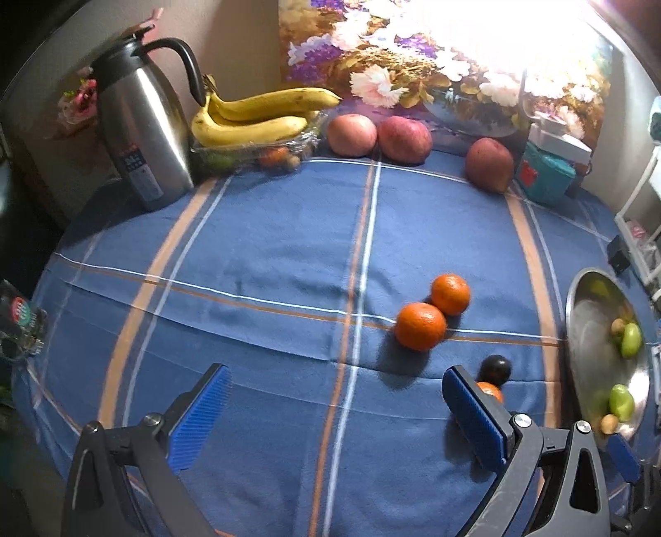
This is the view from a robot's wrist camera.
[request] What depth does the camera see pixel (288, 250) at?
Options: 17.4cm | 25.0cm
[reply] 25.0cm
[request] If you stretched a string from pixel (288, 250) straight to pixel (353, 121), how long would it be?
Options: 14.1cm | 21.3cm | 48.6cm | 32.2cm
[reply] 21.3cm
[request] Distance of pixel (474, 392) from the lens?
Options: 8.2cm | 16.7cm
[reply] 8.2cm
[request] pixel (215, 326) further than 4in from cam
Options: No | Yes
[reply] Yes
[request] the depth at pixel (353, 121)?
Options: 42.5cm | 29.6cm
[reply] 29.6cm
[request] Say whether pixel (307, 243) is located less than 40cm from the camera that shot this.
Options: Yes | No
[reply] Yes
